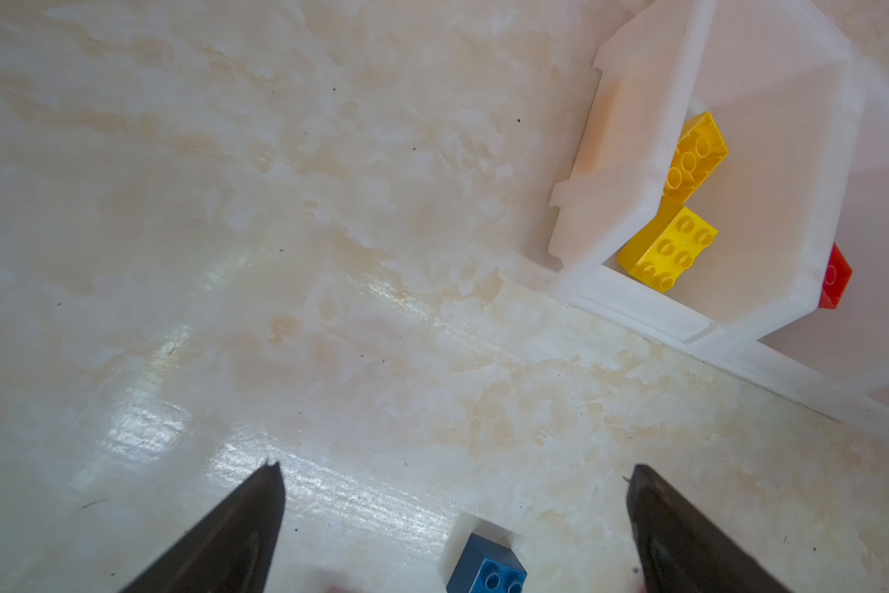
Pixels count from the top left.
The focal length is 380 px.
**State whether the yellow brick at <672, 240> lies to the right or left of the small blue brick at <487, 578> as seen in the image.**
Right.

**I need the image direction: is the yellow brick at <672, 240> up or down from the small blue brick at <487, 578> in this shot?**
Up.

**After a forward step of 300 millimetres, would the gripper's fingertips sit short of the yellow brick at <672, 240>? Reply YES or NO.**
NO.

